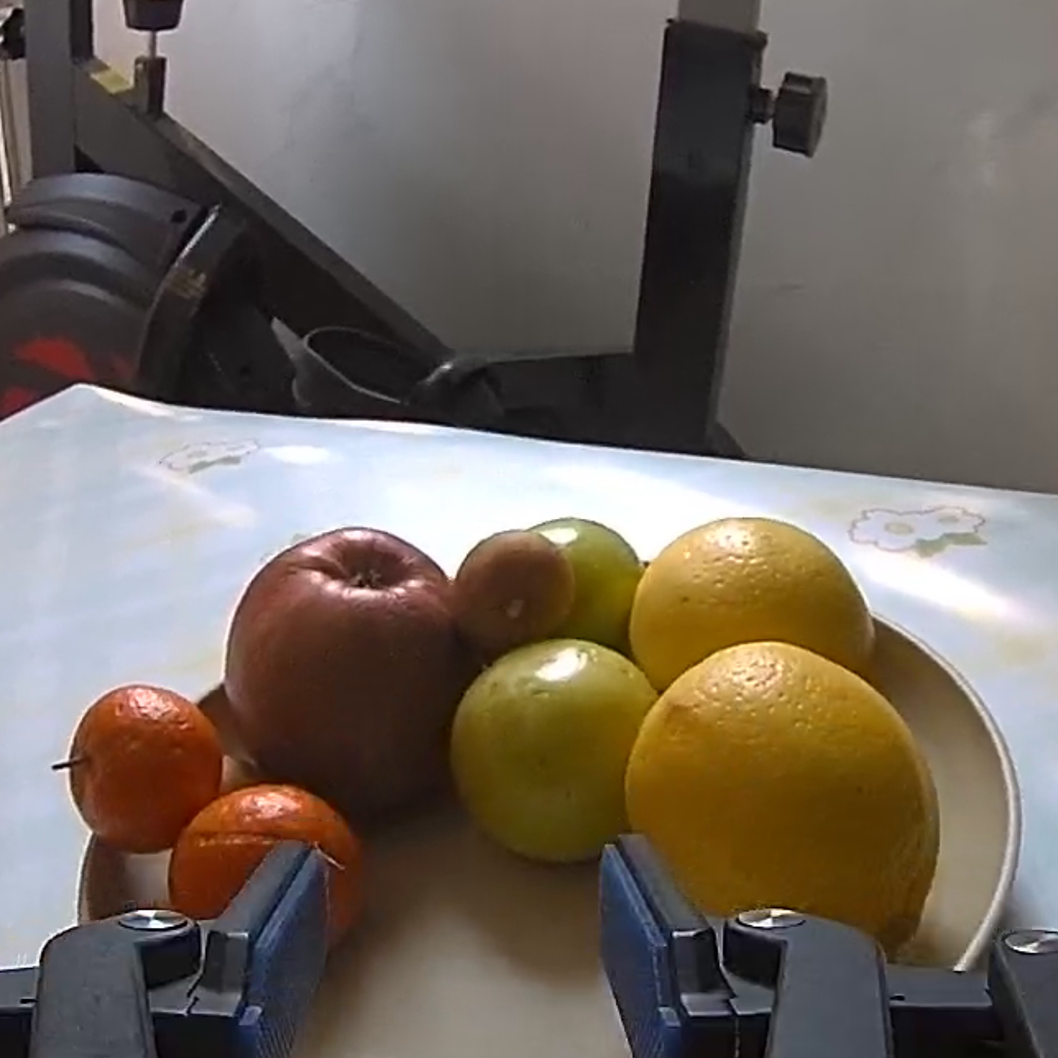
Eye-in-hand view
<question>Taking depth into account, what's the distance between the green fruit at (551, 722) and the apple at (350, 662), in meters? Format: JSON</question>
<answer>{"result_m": 0.05}</answer>
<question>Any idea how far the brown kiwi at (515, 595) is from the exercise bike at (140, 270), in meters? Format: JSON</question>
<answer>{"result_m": 0.82}</answer>
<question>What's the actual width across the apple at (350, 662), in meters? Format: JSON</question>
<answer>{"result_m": 0.05}</answer>
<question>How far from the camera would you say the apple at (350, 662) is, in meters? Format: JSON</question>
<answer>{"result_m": 0.26}</answer>
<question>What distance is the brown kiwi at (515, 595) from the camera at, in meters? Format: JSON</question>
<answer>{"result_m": 0.27}</answer>
